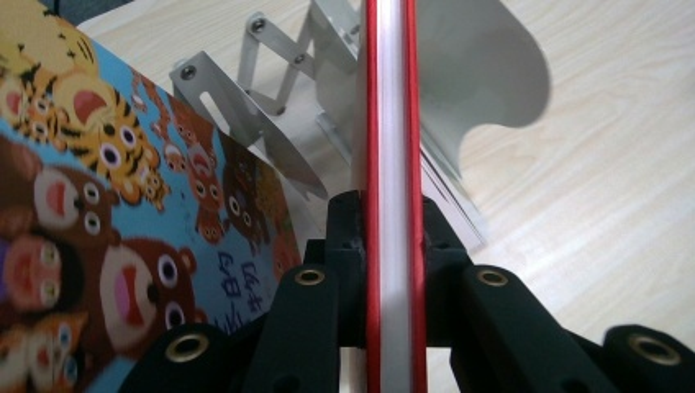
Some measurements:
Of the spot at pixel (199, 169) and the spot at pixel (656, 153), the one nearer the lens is the spot at pixel (199, 169).
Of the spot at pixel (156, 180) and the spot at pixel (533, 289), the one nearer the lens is the spot at pixel (156, 180).
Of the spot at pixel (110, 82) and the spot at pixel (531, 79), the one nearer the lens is the spot at pixel (110, 82).
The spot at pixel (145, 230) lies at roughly 12.8cm from the camera.
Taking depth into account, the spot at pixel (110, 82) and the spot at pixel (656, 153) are 48.0cm apart.
